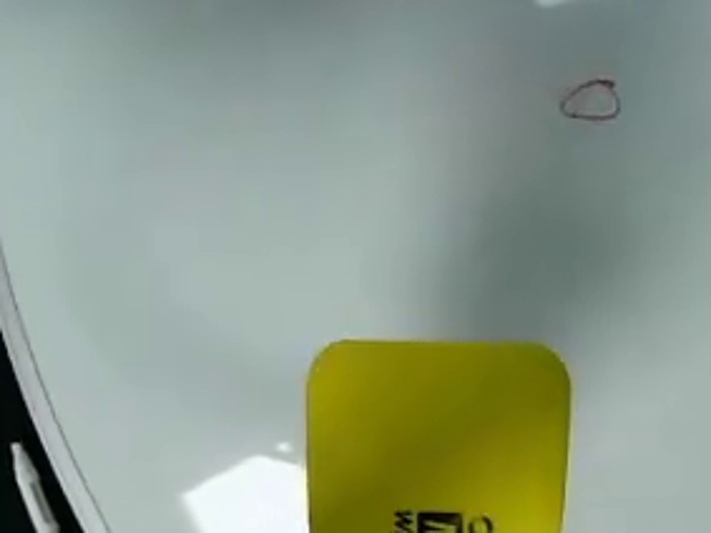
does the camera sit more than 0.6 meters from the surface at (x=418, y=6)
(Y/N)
N.
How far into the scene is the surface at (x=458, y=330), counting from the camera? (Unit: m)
0.248 meters.
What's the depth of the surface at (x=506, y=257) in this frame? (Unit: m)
0.251 meters.
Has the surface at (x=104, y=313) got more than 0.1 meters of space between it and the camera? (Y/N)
Y.
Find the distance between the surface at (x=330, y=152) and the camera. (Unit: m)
0.264 meters.
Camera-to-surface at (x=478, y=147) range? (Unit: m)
0.259 meters.
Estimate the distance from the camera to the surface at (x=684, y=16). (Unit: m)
0.263 meters.
